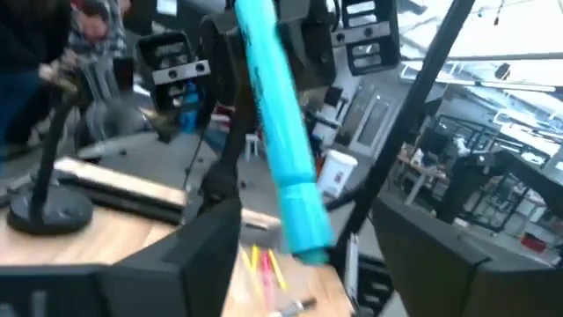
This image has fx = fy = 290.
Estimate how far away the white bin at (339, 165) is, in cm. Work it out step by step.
Physical size ≈ 37.6 cm
Opposite edges: (322, 170), (347, 179)
Size in pixels = √((347 - 322)² + (179 - 170)²) = 27 px
Distance from the camera = focal length × physical size / size in pixels = 290 × 37.6 / 27 = 403.9 cm
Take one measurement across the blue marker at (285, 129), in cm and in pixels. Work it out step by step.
Physical size ≈ 1.5 cm
Opposite edges: (265, 135), (302, 125)
Size in pixels = √((302 - 265)² + (135 - 125)²) = 38 px
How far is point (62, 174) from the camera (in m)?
0.649
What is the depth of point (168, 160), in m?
3.114
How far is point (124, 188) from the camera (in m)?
0.701
